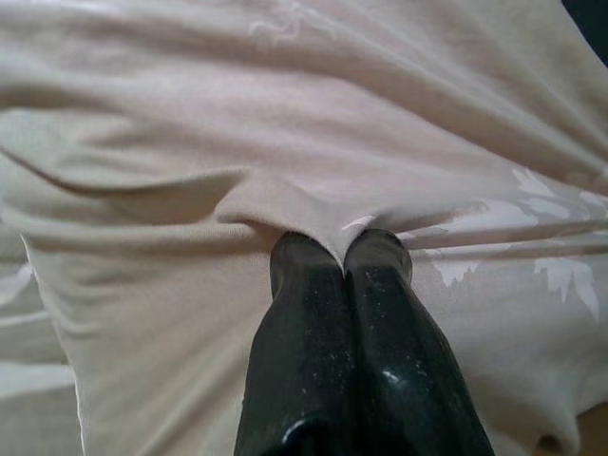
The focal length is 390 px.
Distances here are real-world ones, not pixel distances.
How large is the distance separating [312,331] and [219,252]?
64 millimetres

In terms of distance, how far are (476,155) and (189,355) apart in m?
0.116

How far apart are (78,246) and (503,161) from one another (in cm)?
15.0

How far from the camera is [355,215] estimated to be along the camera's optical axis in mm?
103

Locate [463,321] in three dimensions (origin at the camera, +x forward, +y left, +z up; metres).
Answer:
(0.103, -0.042, -0.025)

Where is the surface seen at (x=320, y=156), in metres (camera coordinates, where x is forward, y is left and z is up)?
(0.122, -0.004, 0.022)

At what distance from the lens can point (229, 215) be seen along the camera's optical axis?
11.1 cm

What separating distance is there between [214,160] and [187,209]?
0.018 m

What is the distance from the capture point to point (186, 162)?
11.8 cm

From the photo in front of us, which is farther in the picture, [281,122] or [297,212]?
[281,122]

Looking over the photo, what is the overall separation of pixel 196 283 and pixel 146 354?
33 millimetres

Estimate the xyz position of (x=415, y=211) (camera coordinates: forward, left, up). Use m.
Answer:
(0.113, -0.032, 0.005)

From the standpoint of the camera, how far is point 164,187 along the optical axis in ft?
0.385

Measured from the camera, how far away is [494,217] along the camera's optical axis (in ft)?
0.383

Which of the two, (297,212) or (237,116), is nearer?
(297,212)

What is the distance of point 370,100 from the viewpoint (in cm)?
12.8

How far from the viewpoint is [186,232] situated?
117 mm

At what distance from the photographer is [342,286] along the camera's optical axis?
0.071 metres

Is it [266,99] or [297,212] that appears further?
[266,99]

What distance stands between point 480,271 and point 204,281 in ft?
0.274

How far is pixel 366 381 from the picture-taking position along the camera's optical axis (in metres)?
0.057
